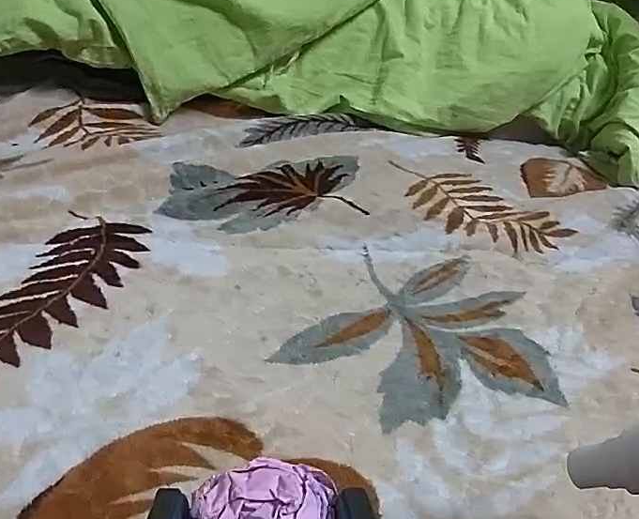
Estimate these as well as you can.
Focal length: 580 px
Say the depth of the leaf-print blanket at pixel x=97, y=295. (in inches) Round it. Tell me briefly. That's 11 inches.
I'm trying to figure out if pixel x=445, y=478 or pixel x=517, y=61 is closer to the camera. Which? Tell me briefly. It's pixel x=445, y=478.
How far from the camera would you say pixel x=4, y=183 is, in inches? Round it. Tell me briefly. That's 15 inches.
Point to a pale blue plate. I can't answer that: there isn't a pale blue plate in the photo.
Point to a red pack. No red pack in view, so I can't say.
